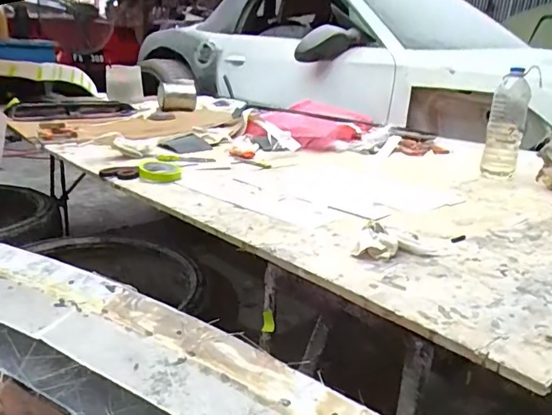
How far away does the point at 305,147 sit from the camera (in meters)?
1.395

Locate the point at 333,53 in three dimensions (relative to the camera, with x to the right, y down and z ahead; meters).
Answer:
(0.270, -0.722, 2.178)

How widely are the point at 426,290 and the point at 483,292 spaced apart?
69 mm

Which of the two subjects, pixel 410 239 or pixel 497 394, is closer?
pixel 410 239

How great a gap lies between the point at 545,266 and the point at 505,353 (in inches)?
10.26

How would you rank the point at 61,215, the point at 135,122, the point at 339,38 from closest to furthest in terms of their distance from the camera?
the point at 135,122
the point at 61,215
the point at 339,38

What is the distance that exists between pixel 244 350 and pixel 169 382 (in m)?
0.076

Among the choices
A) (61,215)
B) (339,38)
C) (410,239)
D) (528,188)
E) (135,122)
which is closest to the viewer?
(410,239)

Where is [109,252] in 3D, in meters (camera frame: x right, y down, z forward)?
(-0.496, 0.134, 1.379)

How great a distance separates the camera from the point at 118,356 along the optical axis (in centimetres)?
44.5

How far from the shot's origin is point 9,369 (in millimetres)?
465

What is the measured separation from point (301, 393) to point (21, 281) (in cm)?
36.0

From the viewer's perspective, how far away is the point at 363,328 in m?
1.269

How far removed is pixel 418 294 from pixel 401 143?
0.944m

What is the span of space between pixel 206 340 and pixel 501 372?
278 millimetres

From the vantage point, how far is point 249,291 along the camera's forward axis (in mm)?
1646

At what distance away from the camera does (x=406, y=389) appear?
0.534m

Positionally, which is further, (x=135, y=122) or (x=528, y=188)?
(x=135, y=122)

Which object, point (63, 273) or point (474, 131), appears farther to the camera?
point (474, 131)

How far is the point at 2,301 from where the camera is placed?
1.689 ft

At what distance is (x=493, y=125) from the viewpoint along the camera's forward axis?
1.110 metres

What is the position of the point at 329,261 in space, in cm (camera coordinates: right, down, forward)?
(7.0, 7.0, 60.0)

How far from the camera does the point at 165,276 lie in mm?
1364
